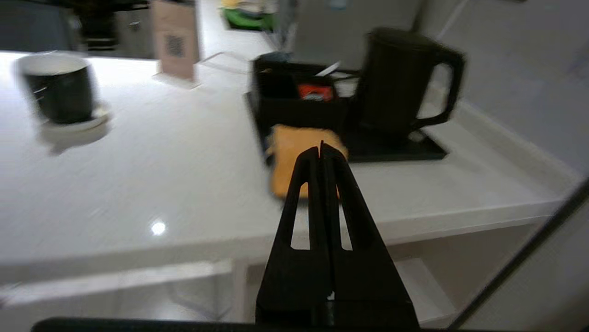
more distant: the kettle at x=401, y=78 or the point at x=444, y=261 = point at x=444, y=261
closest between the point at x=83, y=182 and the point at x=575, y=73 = point at x=83, y=182
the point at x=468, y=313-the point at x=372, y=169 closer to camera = point at x=372, y=169
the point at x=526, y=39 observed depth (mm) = 567
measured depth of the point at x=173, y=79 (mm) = 631
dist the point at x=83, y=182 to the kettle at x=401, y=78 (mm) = 483
